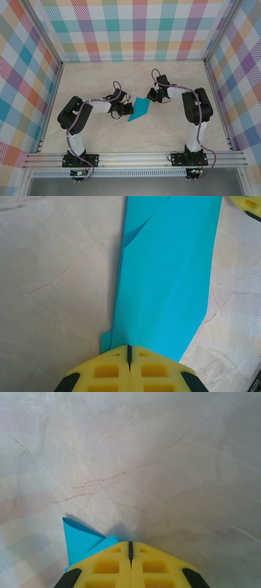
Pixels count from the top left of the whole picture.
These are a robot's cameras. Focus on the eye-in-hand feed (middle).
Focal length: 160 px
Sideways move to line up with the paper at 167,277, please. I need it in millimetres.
24 mm to the right
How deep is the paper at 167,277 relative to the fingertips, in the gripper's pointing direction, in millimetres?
28 mm
